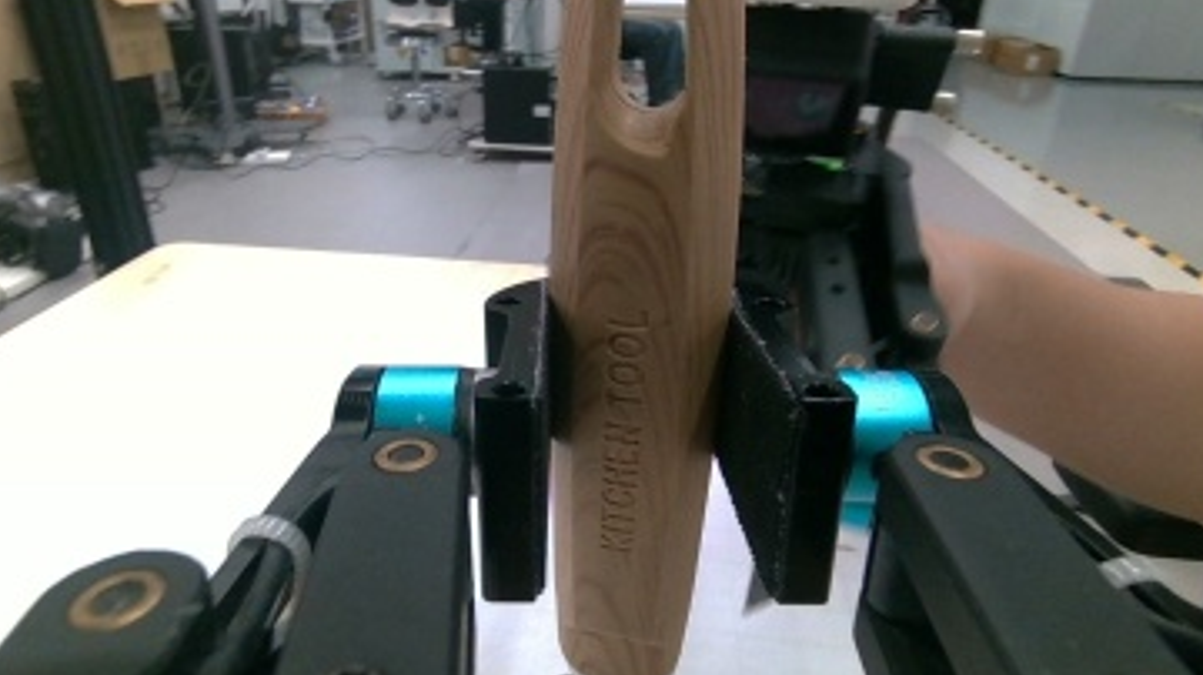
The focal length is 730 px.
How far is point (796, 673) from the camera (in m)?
0.276
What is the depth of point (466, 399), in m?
0.087
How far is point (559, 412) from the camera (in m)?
0.105
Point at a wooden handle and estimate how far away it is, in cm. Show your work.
Pixel: (646, 162)
Endpoints: (553, 293), (729, 301)
Apparent span = sqrt((729 - 553)^2 + (301 - 293)^2) = 176 px
True span ≈ 2.3 cm
Depth = focal length * true span / apparent span = 730 * 2.3 / 176 = 9.5 cm
